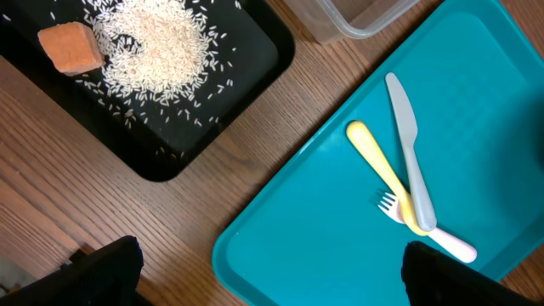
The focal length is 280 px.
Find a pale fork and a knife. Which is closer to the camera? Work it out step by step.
Pale fork: pixel (461, 250), depth: about 33.6 cm
Knife: pixel (405, 117), depth: about 29.8 cm
Compare the depths: 29.8 < 33.6
Answer: knife
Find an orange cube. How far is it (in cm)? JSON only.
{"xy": [66, 39], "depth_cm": 23.3}
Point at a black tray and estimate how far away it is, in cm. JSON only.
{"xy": [157, 147], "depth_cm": 28.3}
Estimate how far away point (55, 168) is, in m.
0.278
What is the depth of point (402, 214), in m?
0.316
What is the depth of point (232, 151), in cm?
29.4
